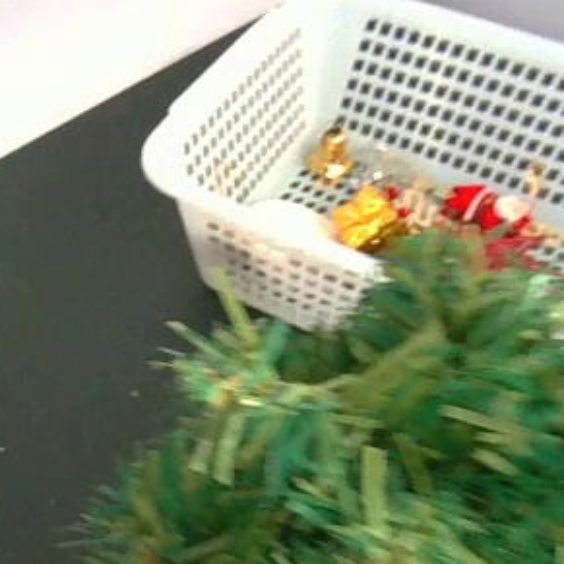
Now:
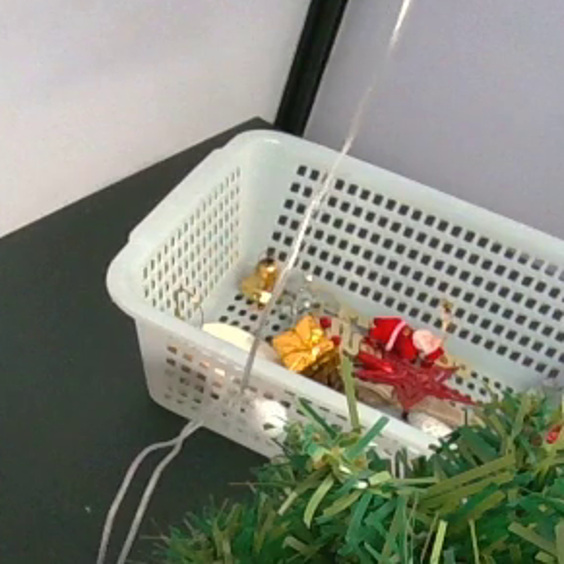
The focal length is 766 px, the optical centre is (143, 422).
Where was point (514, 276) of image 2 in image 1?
out of view
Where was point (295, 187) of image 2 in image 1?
[365, 45]
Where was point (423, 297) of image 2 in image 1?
[510, 160]
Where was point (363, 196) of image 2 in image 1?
[440, 48]
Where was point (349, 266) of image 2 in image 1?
[427, 130]
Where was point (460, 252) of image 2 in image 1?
[552, 104]
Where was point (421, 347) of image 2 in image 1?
[504, 216]
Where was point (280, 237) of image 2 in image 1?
[349, 104]
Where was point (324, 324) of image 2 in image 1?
[392, 195]
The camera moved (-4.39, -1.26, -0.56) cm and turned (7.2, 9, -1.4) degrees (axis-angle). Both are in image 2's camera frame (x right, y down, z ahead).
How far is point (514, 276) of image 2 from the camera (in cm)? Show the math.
In image 1: out of view, so can't triangulate
Estimated depth ≈ 56.5 cm
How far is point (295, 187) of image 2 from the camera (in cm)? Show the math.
In image 1: (365, 45)
Lens distortion: small
Corrected for the turn = (365, 45) rotated by (-7.2, -9, 1.4) degrees = (239, 172)
Shift in x = 239 − 295 = -56 px
Pixels from centre = 239 − 143 = 96 px
Depth = (focal length × move right − pixels from centre × move ahead) ÷ shift = (766 × (-4.39) − 96 × (-0.56)) ÷ (-56) = (-3362.74 − (-53.76)) ÷ (-56) = -3308.98 ÷ (-56) = 59.1 cm
